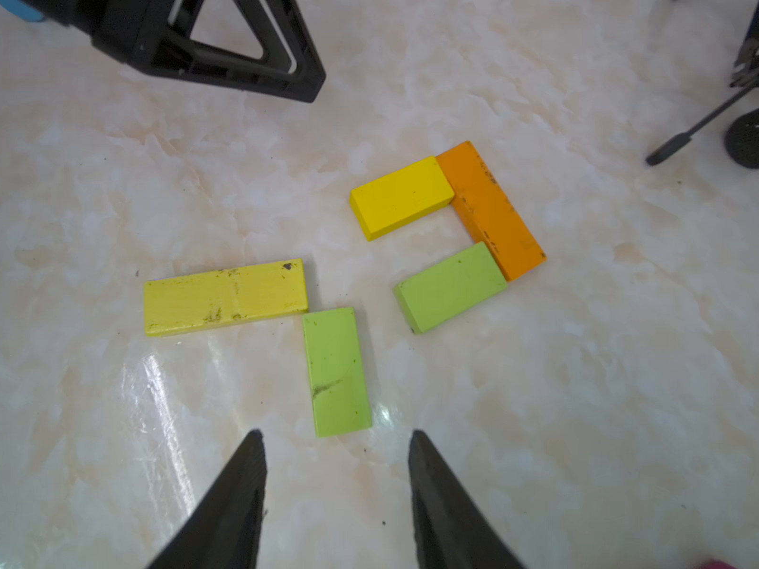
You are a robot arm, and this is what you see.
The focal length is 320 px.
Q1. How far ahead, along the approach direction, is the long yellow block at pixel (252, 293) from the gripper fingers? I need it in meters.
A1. 0.092 m

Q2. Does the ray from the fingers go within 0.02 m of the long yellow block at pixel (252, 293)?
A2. no

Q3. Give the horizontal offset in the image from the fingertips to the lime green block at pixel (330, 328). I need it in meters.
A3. 0.008 m to the left

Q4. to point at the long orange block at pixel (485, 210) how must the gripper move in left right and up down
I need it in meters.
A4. 0.088 m to the right, then 0.033 m up

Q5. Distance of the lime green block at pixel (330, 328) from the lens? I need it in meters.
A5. 0.176 m

